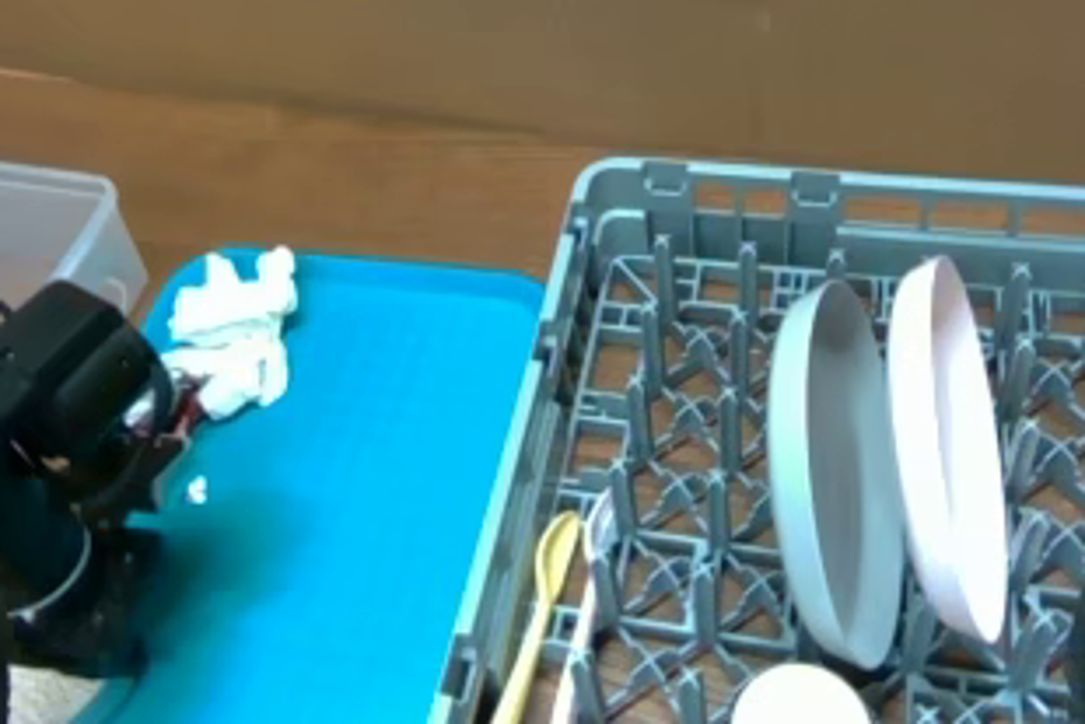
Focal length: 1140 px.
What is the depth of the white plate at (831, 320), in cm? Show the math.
Actual span ≈ 16.8 cm
Opposite edges: (812, 294), (855, 666)
Span in the image = sqrt((855 - 812)^2 + (666 - 294)^2) = 374 px
Depth = focal length * actual span / span in the image = 1140 * 16.8 / 374 = 51.2 cm
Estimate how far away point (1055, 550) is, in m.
0.608
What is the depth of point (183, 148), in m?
0.975
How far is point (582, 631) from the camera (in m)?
0.594
